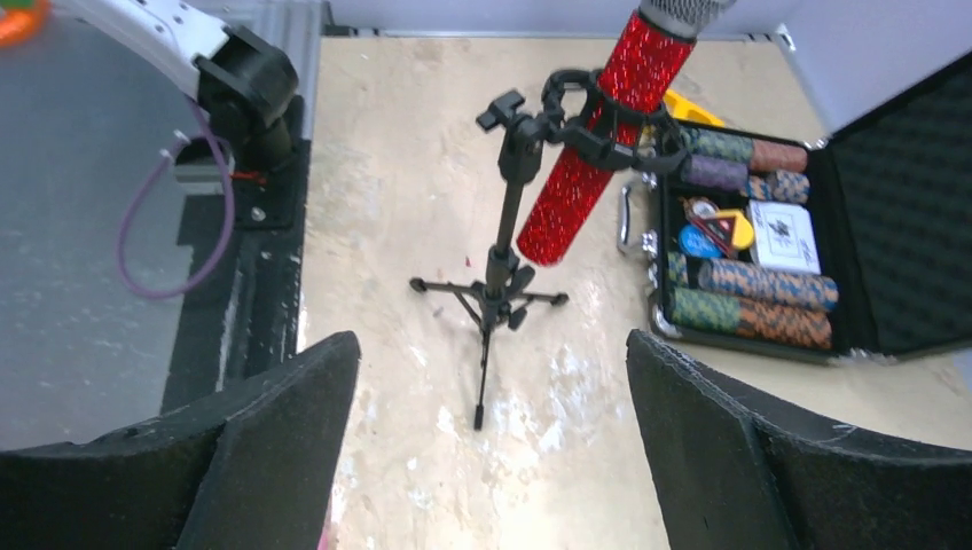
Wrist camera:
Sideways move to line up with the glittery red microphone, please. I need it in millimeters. right 93
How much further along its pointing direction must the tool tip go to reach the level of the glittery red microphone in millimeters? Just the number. 196
